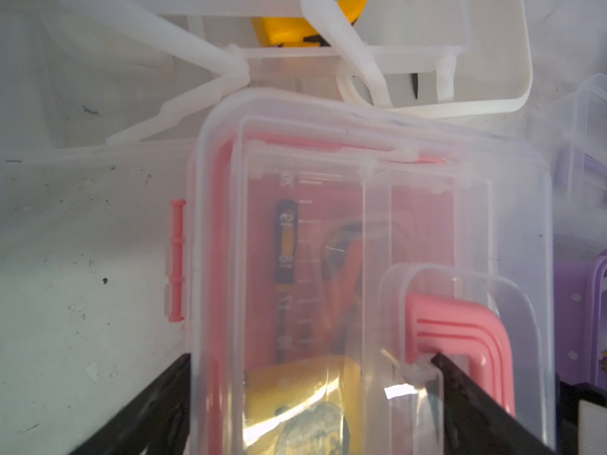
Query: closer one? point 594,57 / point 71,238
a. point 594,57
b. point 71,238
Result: b
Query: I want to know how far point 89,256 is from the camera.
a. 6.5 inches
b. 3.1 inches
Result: a
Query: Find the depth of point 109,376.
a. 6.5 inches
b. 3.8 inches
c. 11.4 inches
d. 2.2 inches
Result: a
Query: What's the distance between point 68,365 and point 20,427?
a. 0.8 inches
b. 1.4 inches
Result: b
